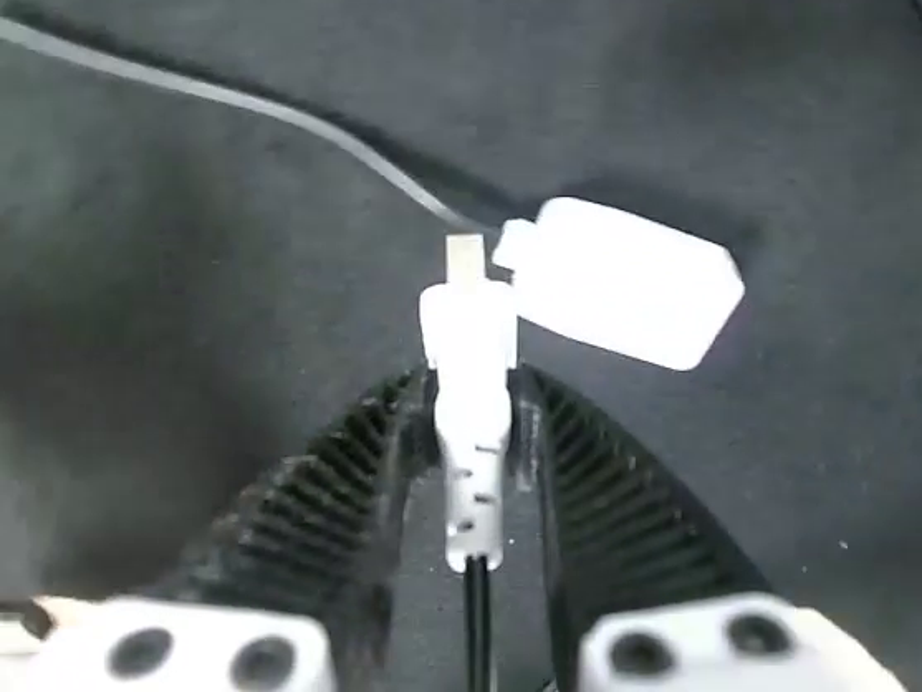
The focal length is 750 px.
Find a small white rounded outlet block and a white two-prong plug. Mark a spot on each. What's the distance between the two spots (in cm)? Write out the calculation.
Small white rounded outlet block: at (628, 283), depth ≈ 17.8 cm
White two-prong plug: at (467, 331), depth ≈ 11.7 cm
Difference in the image plane ≈ 3.5 cm
Depth difference = 17.8 − 11.7 = 6.1 cm
Total distance = √(difference in the image plane² + depth difference²) = √(3.5² + 6.1²) = 7.0 cm
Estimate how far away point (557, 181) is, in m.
0.184
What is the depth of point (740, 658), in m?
0.073
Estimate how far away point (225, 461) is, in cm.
23.7
